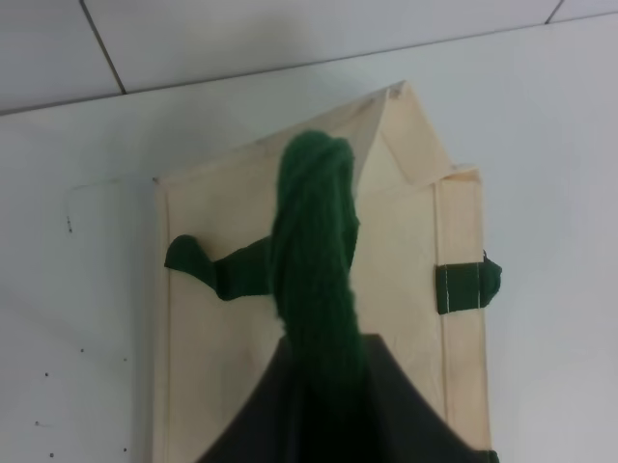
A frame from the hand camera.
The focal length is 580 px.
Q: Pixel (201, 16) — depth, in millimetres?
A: 433
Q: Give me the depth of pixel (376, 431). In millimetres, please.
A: 87
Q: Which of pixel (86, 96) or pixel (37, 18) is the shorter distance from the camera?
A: pixel (37, 18)
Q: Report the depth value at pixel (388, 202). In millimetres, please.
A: 468
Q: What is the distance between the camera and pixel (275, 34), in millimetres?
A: 471
